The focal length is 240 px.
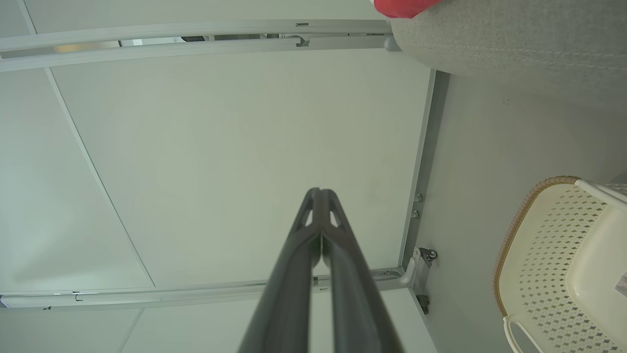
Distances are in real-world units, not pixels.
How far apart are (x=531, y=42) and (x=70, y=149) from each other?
1.195 metres

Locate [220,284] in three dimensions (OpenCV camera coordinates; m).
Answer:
(-0.435, 0.510, 1.124)

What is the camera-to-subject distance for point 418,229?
107.8 centimetres

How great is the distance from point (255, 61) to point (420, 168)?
2.378ft

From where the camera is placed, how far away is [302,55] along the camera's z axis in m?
0.723

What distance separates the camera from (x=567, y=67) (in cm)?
15.5

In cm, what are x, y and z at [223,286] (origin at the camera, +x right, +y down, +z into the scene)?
(-41.6, 51.5, 111.1)

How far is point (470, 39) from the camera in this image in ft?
0.760

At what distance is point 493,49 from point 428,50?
130 mm

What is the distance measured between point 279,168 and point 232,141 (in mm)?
189

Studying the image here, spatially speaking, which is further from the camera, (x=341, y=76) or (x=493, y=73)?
(x=341, y=76)

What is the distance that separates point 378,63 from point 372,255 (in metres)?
0.806

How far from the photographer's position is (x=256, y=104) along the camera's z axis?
781 millimetres

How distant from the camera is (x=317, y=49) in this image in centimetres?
71.7

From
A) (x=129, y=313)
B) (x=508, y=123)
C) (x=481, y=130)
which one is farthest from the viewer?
(x=129, y=313)

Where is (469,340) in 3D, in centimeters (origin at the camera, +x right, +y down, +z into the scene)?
(51.5, 54.1, 76.8)

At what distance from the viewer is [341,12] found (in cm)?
67.4

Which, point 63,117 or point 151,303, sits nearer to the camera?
point 63,117

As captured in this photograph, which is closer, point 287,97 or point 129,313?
point 287,97

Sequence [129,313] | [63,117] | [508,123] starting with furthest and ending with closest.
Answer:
[129,313]
[63,117]
[508,123]

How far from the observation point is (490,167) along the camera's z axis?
25.32 inches

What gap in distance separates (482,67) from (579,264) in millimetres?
436

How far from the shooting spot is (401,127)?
841 millimetres
